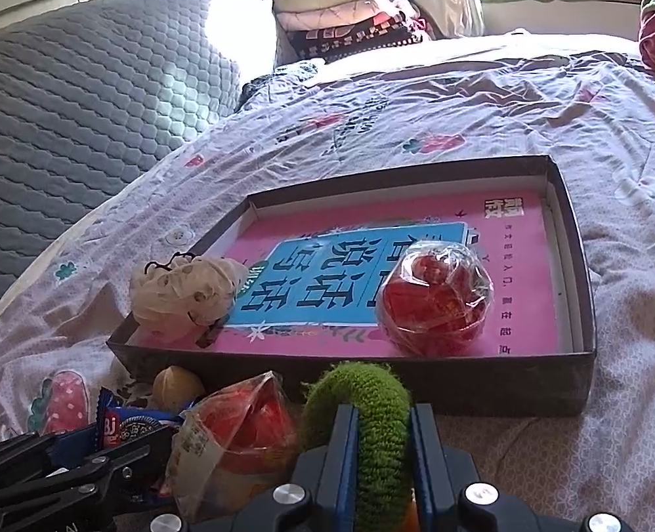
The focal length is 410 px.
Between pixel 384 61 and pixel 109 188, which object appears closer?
pixel 109 188

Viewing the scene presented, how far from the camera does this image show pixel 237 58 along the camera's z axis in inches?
53.81

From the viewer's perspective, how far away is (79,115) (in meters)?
0.787

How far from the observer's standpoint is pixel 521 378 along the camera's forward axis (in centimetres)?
13.9

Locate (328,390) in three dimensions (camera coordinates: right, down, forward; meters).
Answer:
(0.000, 0.039, 0.122)

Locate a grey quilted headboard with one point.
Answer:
(29, 115)

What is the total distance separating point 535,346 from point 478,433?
52 millimetres

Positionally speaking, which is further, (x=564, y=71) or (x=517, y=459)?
(x=564, y=71)

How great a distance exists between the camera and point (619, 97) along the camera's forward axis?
0.445 m

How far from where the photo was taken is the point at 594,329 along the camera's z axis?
132 millimetres

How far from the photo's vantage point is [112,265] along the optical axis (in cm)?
44.0

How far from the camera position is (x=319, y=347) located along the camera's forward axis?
22.6 centimetres

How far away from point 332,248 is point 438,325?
0.176 metres

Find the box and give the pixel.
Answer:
(580, 313)

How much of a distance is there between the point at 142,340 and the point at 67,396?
0.082 metres

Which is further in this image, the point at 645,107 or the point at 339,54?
the point at 339,54

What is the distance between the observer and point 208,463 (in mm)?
134

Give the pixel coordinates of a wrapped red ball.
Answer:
[432, 296]

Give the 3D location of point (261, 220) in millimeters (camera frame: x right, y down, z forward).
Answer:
(-71, -49, 427)

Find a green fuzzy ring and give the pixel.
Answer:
[363,431]

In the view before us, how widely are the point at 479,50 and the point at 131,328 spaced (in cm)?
120.7
